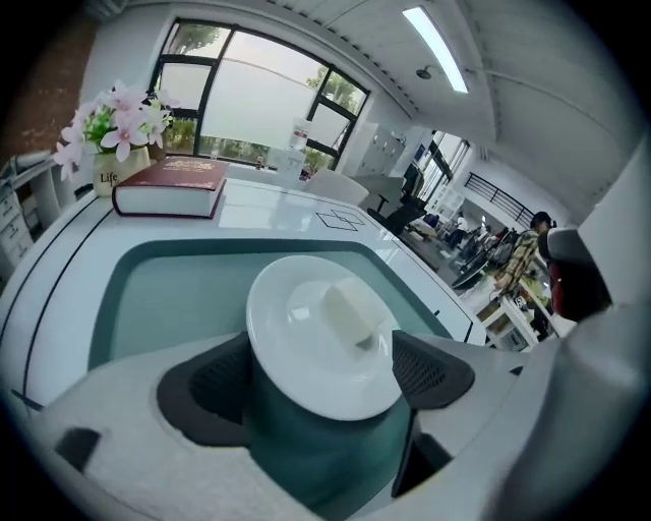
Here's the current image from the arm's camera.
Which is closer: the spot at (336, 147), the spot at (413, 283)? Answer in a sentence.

It looks like the spot at (413, 283) is nearer.

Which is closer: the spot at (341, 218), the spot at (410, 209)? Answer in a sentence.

It looks like the spot at (341, 218) is nearer.

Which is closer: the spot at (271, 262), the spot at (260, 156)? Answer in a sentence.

It looks like the spot at (271, 262) is nearer.

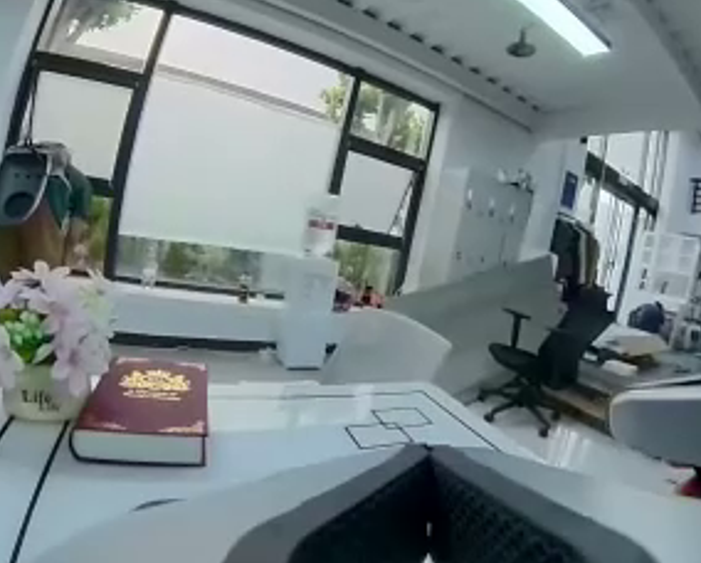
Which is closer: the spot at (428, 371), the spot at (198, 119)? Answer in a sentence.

It looks like the spot at (428, 371) is nearer.

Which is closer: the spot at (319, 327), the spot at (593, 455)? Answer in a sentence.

It looks like the spot at (593, 455) is nearer.

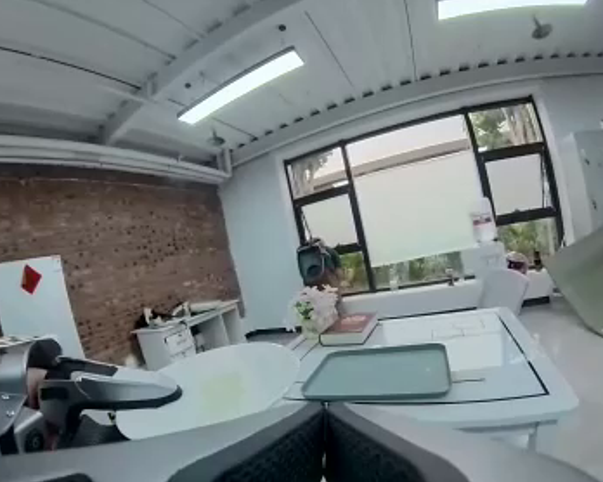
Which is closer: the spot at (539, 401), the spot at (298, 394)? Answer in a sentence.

It looks like the spot at (539, 401) is nearer.

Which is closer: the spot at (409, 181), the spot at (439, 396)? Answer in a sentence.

It looks like the spot at (439, 396) is nearer.

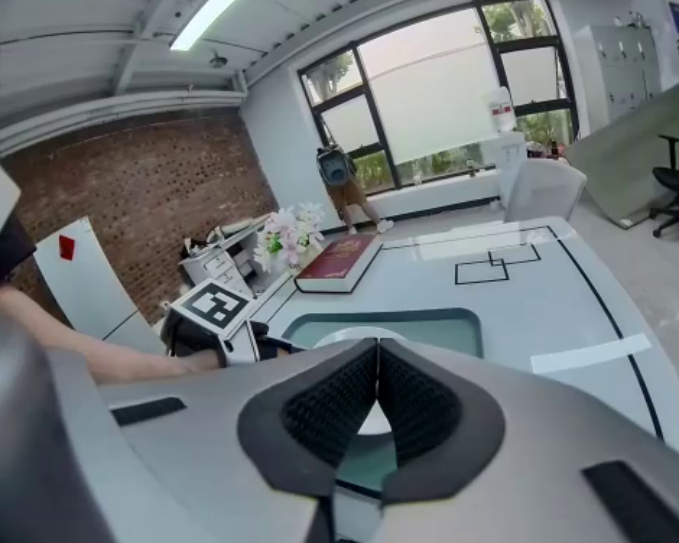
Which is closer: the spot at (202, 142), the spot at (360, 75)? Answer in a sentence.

It looks like the spot at (360, 75) is nearer.

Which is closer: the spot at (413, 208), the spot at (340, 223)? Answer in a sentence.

It looks like the spot at (413, 208) is nearer.

